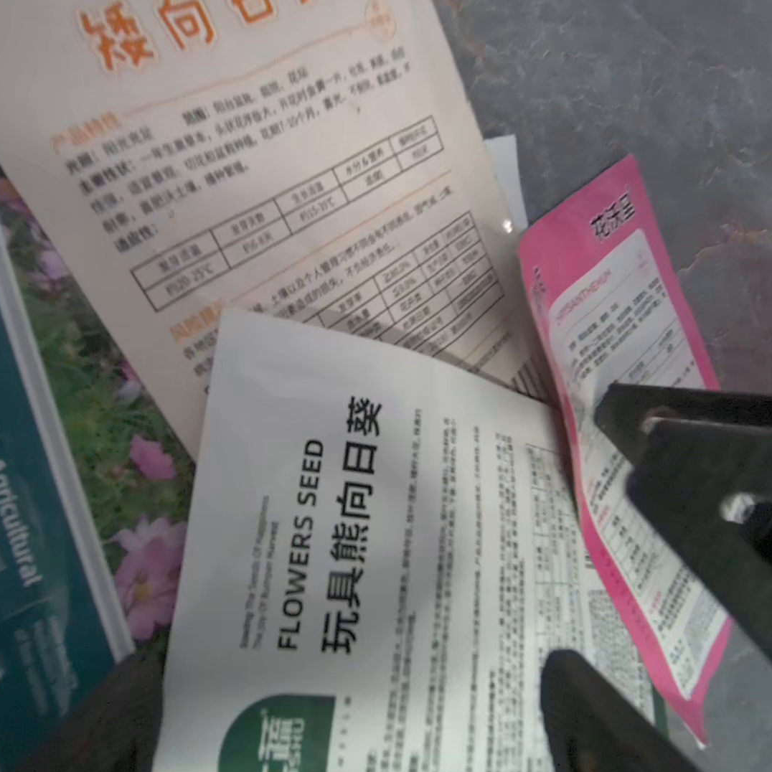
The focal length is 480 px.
Is the green packet at pixel (x=37, y=459) within 4 inches of the gripper's fingertips by straight-line distance?
Answer:
yes
Down or up: in the picture, where is the pink packet at pixel (x=611, y=313) compared with the green packet at pixel (x=37, y=459)?
Answer:
up
To end up at the green packet at pixel (x=37, y=459), should the pink packet at pixel (x=611, y=313) be nudged left or right?
Answer:
left
does moving the pink packet at pixel (x=611, y=313) to the green packet at pixel (x=37, y=459) mean bringing it closer to the camera or farther from the camera?
Answer:
closer
